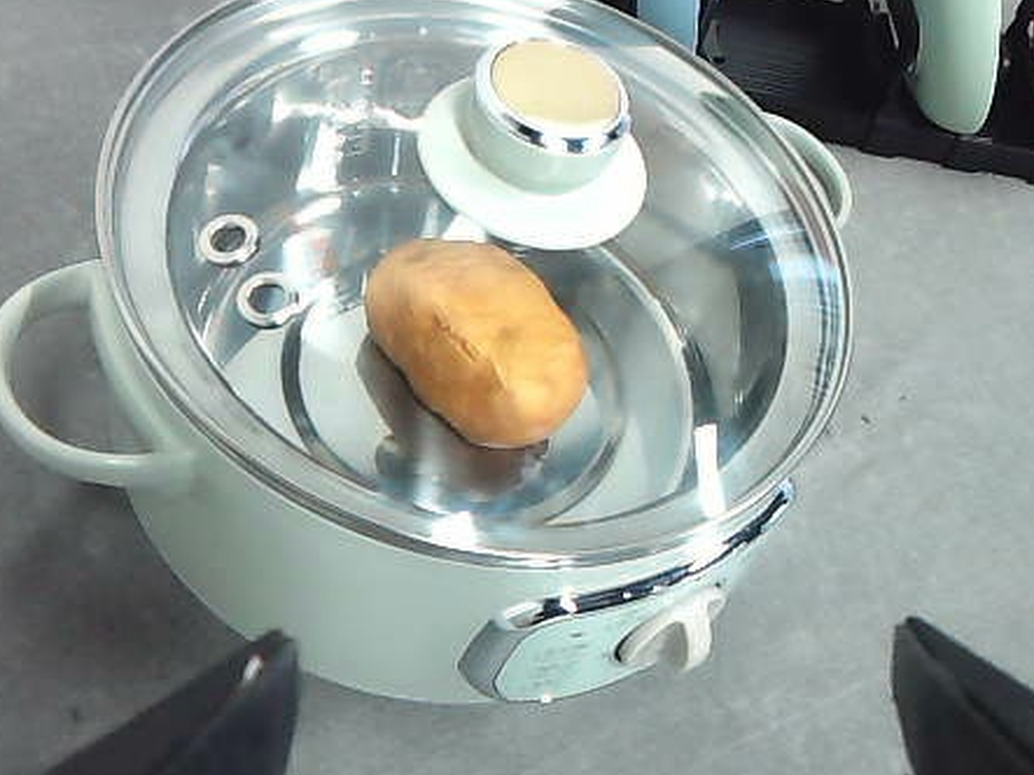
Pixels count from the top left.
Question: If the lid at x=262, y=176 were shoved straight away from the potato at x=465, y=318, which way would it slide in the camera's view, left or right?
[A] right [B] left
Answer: B

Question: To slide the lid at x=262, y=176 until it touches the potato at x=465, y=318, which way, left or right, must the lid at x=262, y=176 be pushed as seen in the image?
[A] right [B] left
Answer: A

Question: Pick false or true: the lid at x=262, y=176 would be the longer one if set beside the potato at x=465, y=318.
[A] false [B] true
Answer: B

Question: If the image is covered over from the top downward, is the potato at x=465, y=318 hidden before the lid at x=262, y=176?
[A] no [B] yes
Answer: A

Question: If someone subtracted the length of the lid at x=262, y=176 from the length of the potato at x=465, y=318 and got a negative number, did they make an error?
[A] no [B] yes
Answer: A

